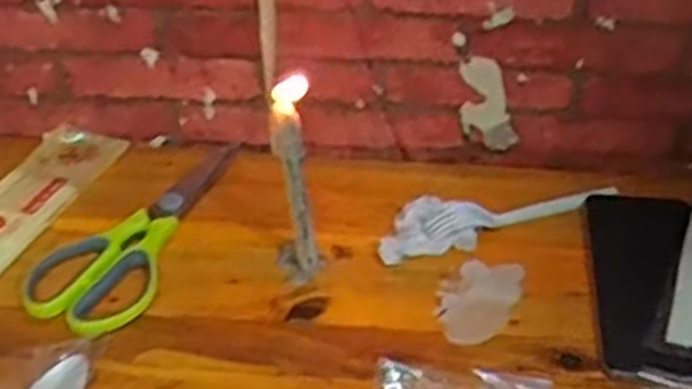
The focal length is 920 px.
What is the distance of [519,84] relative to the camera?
2.140ft

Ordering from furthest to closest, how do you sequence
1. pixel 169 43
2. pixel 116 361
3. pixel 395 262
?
pixel 169 43 > pixel 395 262 > pixel 116 361

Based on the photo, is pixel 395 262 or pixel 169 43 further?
pixel 169 43

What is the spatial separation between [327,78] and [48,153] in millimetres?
209

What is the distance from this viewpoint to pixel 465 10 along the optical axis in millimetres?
615

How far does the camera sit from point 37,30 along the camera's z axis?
0.656 metres

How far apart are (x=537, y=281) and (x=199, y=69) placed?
0.285 m

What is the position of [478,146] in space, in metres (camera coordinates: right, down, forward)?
(0.099, -0.036, 0.682)

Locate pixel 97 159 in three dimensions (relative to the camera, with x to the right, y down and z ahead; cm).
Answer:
(-18.1, -2.6, 68.5)

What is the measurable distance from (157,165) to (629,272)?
1.144 feet

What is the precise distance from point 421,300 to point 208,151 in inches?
8.83

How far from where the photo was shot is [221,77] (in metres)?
0.674

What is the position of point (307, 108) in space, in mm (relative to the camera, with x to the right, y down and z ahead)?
(-28, -63, 679)

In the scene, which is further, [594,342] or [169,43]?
[169,43]

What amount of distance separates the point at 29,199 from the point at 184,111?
0.414 feet

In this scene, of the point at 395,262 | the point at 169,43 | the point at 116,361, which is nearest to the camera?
the point at 116,361

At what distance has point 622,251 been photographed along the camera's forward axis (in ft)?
2.058

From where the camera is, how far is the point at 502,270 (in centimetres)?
59.6

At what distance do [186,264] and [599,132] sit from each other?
31.3 centimetres

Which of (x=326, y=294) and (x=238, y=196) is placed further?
(x=238, y=196)

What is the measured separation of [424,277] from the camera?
592 millimetres

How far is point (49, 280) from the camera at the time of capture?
1.929 feet

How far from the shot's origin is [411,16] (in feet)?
2.053
